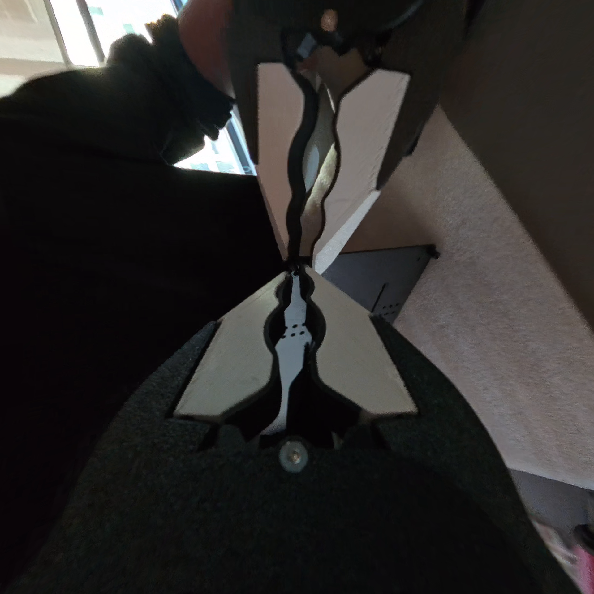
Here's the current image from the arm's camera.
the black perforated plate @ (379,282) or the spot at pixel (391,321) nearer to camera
the black perforated plate @ (379,282)

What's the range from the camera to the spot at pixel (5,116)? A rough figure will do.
about 26 cm

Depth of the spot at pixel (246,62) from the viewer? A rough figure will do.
about 11 cm

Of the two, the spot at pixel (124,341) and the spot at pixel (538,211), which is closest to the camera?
the spot at pixel (538,211)

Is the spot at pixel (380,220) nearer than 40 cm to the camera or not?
yes

